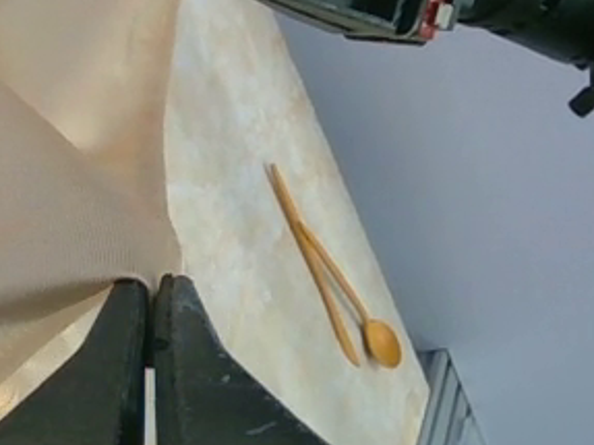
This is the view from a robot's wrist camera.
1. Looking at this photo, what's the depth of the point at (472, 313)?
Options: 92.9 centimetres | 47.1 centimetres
92.9 centimetres
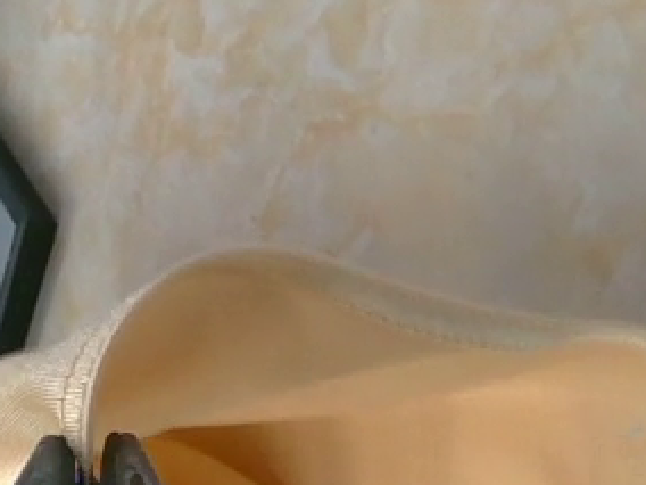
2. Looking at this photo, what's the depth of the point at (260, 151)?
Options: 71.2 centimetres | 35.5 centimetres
35.5 centimetres
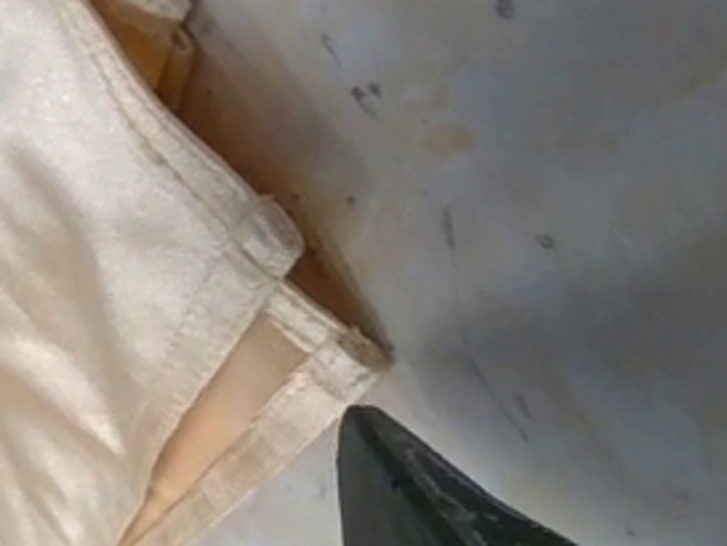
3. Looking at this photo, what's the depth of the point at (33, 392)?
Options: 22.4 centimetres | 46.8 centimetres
22.4 centimetres
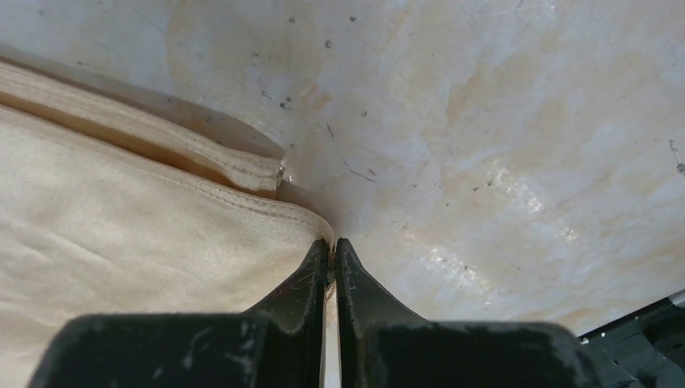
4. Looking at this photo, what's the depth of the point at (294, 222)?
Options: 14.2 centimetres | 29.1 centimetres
14.2 centimetres
